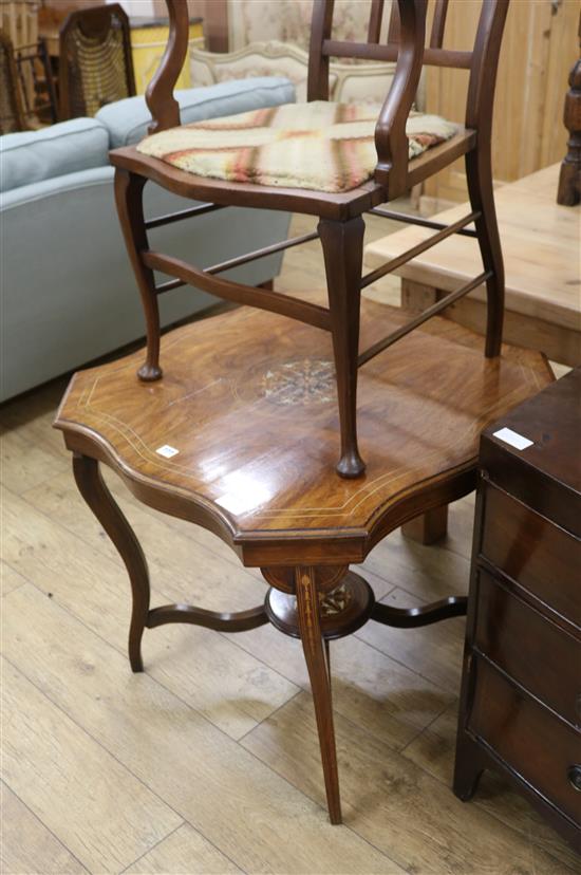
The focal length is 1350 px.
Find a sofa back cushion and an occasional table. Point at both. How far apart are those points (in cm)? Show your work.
Sofa back cushion: pixel (195, 106), depth ≈ 358.2 cm
Occasional table: pixel (283, 463), depth ≈ 212.9 cm
Difference in the image plane ≈ 95.3 cm
Depth difference = 358.2 − 212.9 = 145.3 cm
Total distance = √(difference in the image plane² + depth difference²) = √(95.3² + 145.3²) = 173.8 cm
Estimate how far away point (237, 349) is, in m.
2.462
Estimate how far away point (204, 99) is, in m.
3.613
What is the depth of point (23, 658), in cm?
274.5
